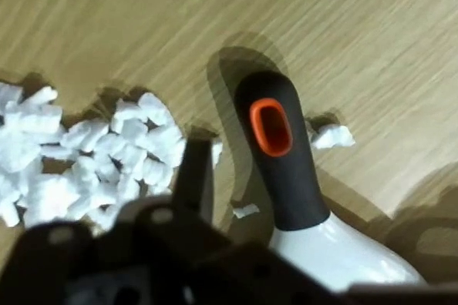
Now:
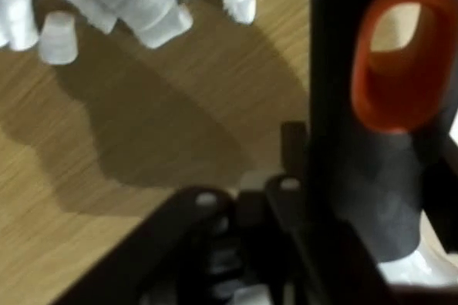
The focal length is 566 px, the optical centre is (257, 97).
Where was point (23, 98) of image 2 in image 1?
hidden
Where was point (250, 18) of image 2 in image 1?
hidden
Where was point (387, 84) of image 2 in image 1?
moved
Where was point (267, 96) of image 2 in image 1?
hidden
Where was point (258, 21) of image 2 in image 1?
hidden
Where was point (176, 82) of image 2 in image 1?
hidden
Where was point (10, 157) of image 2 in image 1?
out of view
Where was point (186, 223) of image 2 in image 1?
on the gripper
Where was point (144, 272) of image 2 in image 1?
on the gripper
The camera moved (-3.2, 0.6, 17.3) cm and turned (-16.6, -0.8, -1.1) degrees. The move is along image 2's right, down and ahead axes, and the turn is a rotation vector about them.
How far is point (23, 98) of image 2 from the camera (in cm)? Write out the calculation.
Same point in image 1: hidden, so can't triangulate
Depth by eye ~ 25.9 cm
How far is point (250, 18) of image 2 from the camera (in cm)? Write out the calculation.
Same point in image 1: hidden, so can't triangulate
Depth by eye ~ 21.5 cm
